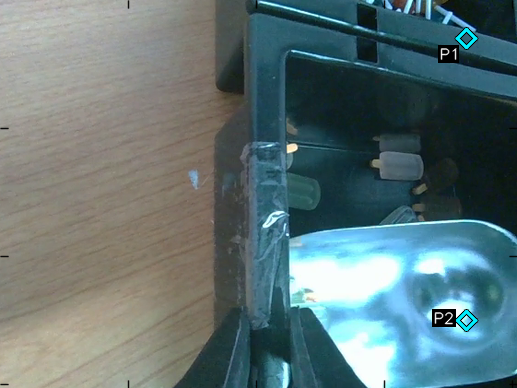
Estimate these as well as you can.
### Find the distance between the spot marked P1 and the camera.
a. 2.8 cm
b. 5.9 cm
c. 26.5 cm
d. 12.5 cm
d. 12.5 cm

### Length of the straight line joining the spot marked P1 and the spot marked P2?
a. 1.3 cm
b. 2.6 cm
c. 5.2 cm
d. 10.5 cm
d. 10.5 cm

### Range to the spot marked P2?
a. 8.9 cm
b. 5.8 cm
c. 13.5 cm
c. 13.5 cm

